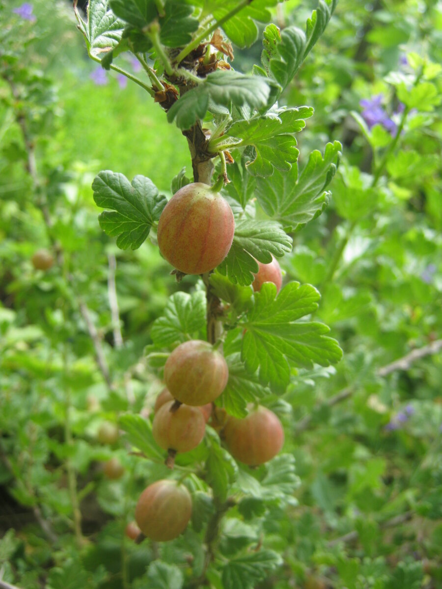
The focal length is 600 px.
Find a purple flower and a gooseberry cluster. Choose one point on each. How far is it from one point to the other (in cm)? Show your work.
Purple flower: pixel (376, 114), depth ≈ 27.3 cm
Gooseberry cluster: pixel (195, 371), depth ≈ 13.9 cm
Offset across the image ≈ 12.5 cm
Depth offset = 27.3 - 13.9 = 13.4 cm
Distance = sqrt(offset across the image^2 + depth offset^2) = sqrt(12.5^2 + 13.4^2) = 18.3 cm
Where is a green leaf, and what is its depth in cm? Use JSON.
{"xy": [286, 334], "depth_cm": 14.6}
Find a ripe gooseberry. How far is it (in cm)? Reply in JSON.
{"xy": [196, 229], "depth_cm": 12.8}
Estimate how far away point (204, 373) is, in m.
0.139
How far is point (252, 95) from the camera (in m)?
0.115
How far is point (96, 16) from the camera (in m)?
0.139
